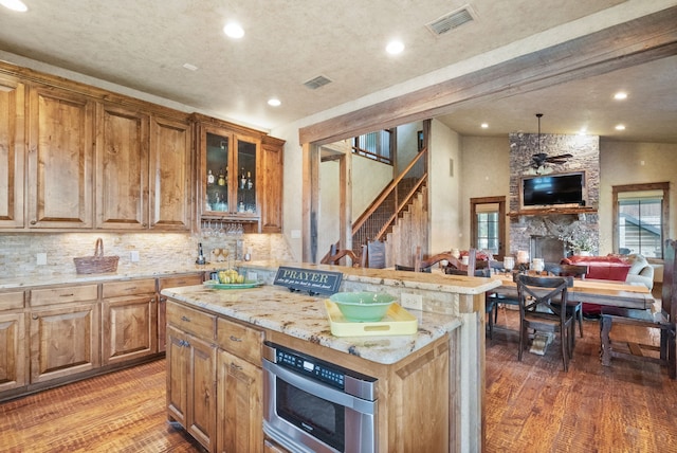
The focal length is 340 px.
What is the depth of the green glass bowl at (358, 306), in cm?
139.6
